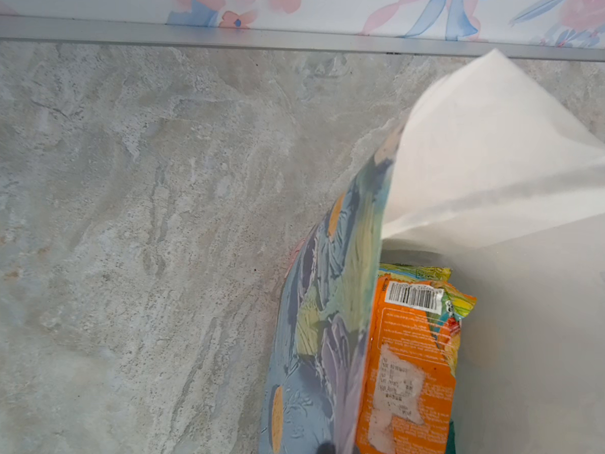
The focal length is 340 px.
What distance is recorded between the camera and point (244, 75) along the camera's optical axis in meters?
0.40

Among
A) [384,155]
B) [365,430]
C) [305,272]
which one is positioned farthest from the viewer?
[365,430]

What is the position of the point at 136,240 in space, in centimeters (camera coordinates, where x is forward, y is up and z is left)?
(32.6, -1.4, 14.5)

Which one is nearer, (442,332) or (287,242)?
(442,332)

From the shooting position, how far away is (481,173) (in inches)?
5.29

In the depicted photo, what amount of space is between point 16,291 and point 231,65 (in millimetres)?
277

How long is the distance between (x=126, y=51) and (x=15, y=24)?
3.54 inches

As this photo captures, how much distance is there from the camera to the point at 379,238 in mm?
78

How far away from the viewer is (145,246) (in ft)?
1.07

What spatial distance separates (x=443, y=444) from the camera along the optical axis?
18.4cm

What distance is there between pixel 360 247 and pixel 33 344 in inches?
12.31

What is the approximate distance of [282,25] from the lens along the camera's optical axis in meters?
0.44

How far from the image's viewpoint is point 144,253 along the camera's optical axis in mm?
323

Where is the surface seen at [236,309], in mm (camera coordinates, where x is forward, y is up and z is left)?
(325, -74, 60)

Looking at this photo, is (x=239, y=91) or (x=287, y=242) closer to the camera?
(x=287, y=242)

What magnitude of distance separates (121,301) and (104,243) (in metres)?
0.05

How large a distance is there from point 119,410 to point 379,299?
0.760ft

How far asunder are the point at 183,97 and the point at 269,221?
5.71 inches

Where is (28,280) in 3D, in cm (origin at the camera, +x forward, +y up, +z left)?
(30.0, -4.2, 21.7)

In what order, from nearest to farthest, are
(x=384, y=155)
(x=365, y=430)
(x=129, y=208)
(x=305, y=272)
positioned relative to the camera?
(x=384, y=155)
(x=305, y=272)
(x=365, y=430)
(x=129, y=208)

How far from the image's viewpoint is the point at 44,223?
1.033 feet

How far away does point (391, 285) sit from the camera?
0.21 m

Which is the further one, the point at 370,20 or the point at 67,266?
the point at 370,20
